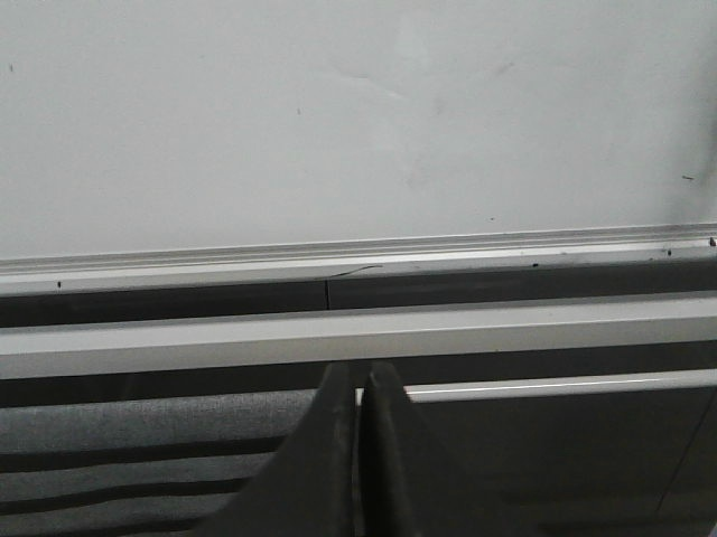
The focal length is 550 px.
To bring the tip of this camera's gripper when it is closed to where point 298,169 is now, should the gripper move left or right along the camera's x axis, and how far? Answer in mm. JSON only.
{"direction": "left", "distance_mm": 26}

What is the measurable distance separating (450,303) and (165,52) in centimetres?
18.0

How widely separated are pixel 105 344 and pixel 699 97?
29.5 centimetres

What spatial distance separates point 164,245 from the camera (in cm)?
25.6

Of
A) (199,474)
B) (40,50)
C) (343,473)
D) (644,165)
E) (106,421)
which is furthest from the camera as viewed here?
(199,474)

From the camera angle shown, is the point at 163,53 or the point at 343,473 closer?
the point at 343,473

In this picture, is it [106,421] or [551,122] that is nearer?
[551,122]

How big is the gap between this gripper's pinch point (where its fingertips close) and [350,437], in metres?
0.033

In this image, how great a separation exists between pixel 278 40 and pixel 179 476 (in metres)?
0.275

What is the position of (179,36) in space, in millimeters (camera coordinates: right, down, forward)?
(-66, -78, 206)

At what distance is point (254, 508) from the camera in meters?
0.065

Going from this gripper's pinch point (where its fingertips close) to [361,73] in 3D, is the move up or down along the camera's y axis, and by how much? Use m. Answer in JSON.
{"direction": "up", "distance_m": 0.100}

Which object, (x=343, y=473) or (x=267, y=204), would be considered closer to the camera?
(x=343, y=473)

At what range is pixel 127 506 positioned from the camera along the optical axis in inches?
14.32

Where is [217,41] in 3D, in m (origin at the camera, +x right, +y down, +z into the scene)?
(-0.053, -0.076, 0.207)

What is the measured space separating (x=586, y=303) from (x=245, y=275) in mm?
177

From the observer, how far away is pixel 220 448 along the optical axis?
1.107 ft

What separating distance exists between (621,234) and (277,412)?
8.29 inches

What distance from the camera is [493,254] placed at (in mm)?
263

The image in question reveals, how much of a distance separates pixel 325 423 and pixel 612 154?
199 millimetres

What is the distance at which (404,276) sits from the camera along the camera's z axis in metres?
0.269

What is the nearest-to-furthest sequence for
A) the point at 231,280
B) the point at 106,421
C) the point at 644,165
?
1. the point at 644,165
2. the point at 231,280
3. the point at 106,421

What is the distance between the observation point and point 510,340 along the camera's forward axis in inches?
11.66

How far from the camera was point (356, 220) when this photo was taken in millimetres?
252

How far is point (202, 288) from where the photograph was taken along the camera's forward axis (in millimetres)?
270

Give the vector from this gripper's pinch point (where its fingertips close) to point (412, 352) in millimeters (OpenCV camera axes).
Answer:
(29, 25, 183)

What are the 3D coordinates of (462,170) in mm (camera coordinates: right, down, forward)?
(44, -33, 239)
